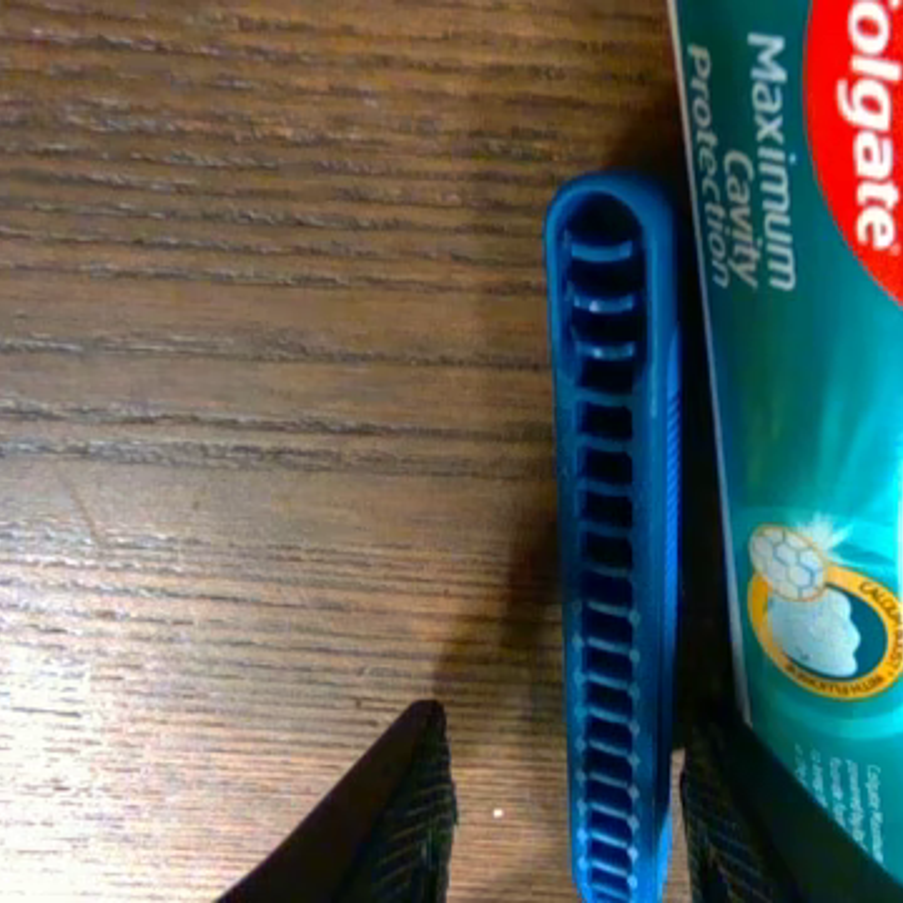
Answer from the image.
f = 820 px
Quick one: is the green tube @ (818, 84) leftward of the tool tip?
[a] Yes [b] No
[b] No
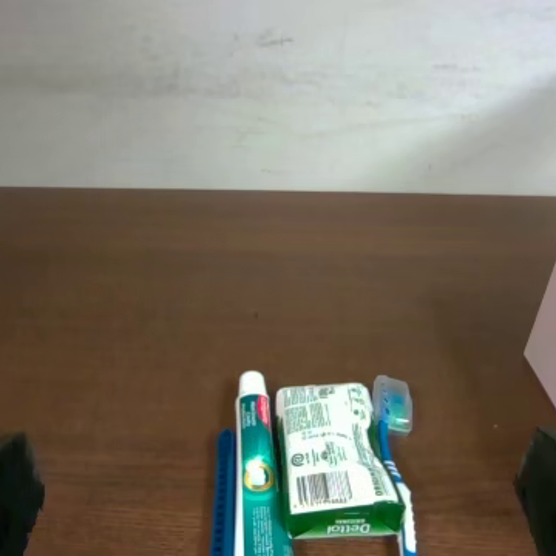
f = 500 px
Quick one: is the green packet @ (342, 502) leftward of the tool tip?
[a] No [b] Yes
[a] No
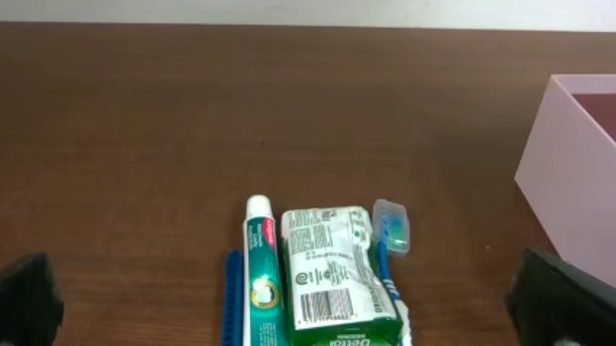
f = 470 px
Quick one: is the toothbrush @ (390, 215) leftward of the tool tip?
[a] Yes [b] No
[b] No
